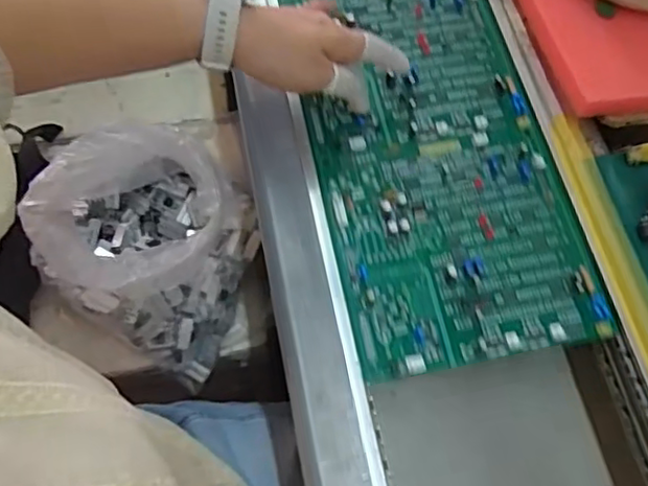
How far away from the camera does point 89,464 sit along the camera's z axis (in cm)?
30.2

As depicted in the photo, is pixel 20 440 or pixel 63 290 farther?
pixel 63 290

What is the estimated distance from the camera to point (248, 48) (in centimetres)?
42.7

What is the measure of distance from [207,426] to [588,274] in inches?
13.50

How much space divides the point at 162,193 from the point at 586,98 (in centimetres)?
43.0

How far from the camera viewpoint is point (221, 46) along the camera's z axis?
0.42 m

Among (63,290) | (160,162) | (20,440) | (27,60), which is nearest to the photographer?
(20,440)

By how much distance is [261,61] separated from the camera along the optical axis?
0.43 metres

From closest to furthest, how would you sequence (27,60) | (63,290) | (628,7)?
1. (27,60)
2. (628,7)
3. (63,290)

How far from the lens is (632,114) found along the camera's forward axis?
0.50 m

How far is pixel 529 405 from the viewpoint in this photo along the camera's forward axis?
53.4 centimetres

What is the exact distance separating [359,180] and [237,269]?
0.19 meters

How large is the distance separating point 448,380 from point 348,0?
13.63 inches

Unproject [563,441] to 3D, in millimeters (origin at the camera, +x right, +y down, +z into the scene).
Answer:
(195, 160, 523)

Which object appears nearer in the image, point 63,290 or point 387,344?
point 387,344

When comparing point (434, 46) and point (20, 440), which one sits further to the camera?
point (434, 46)

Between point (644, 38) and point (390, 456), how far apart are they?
0.41 meters

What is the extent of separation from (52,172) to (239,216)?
17.6cm

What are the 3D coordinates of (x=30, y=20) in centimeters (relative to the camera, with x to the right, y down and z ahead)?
(-18.4, -14.0, 40.6)

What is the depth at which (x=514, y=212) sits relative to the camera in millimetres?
495

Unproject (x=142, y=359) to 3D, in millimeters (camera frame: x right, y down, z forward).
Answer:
(-183, 117, 666)

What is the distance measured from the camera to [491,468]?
1.732 ft

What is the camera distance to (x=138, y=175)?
2.102 feet
